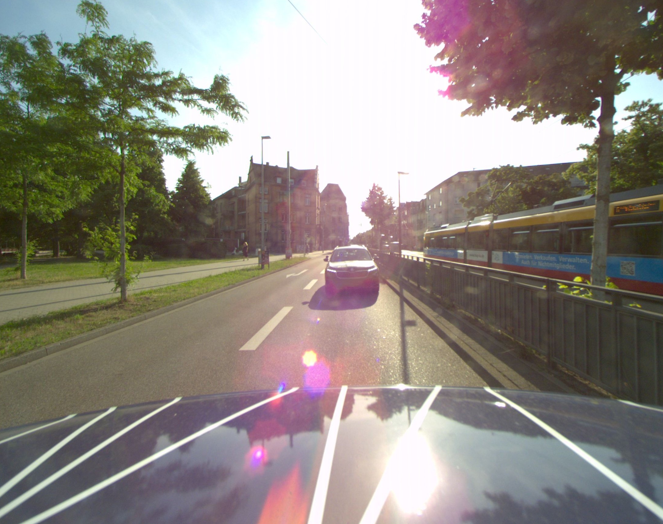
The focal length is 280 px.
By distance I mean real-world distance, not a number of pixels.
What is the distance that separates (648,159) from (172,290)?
108 ft

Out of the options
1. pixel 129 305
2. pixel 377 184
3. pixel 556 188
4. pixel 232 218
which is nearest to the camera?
pixel 129 305

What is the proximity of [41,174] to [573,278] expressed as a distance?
51.8 ft

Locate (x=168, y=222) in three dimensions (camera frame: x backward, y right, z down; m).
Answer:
(-29.26, -16.69, -4.12)

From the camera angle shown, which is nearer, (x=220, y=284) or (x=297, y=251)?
(x=220, y=284)

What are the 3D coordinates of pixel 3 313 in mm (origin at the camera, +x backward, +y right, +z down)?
(-7082, -7769, 1202)

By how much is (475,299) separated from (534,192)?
1717 inches

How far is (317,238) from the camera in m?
57.1

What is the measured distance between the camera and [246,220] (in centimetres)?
6582

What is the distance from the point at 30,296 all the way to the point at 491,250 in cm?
1975

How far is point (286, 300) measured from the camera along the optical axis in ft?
29.2

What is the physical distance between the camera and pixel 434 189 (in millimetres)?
67592

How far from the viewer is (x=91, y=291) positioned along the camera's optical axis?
1012 cm

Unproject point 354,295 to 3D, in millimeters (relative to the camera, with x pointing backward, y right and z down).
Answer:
(-9267, 794, 1107)

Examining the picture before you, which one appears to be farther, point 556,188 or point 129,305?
point 556,188

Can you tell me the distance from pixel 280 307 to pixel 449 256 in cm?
1830

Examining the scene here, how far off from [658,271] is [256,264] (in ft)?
70.3

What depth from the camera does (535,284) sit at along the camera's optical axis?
38.6 feet

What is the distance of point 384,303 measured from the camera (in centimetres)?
787

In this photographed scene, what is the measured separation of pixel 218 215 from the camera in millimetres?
62513

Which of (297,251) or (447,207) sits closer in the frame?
(297,251)

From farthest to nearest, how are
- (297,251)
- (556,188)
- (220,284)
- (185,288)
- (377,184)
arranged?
1. (297,251)
2. (556,188)
3. (377,184)
4. (220,284)
5. (185,288)

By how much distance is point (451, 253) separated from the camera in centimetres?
2189
